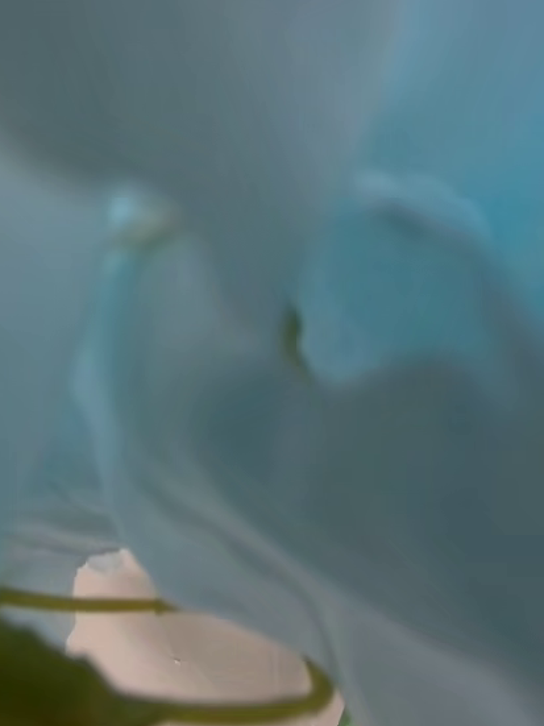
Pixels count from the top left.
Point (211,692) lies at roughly 0.14 metres from the camera.
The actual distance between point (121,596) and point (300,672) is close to 0.05 metres.
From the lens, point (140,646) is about 0.14 metres away.
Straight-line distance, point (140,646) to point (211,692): 0.02 metres.
